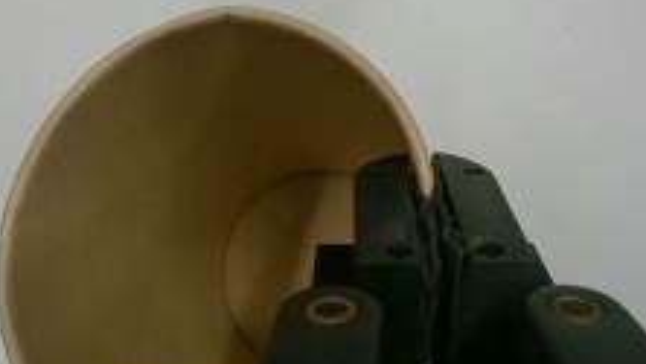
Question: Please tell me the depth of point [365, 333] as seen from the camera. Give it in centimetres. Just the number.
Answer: 6.9

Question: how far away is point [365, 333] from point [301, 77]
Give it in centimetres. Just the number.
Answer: 7.3

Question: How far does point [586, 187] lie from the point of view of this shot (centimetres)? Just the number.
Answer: 19.0

